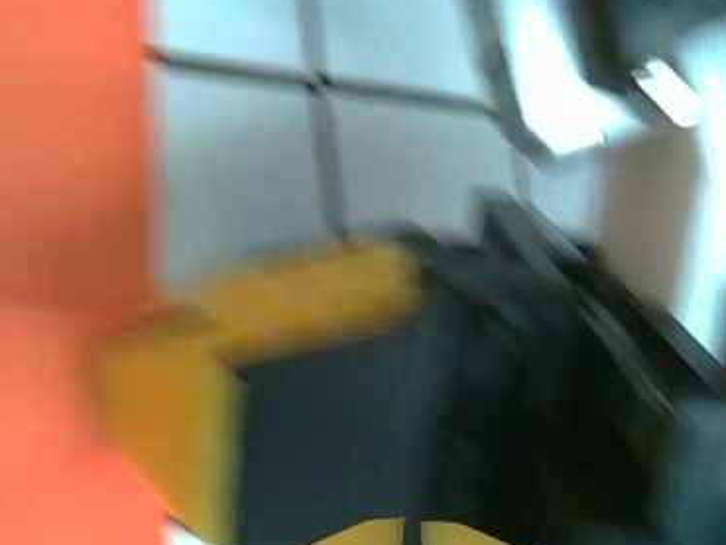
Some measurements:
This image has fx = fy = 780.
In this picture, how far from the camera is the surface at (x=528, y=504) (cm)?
~13.3 cm.
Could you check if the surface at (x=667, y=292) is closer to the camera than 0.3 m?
Yes.
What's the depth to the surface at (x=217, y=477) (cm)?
~13.2 cm.
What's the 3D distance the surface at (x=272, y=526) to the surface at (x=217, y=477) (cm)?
~1.3 cm.
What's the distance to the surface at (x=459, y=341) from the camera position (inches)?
~5.1 in.
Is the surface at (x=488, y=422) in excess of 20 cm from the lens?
No.
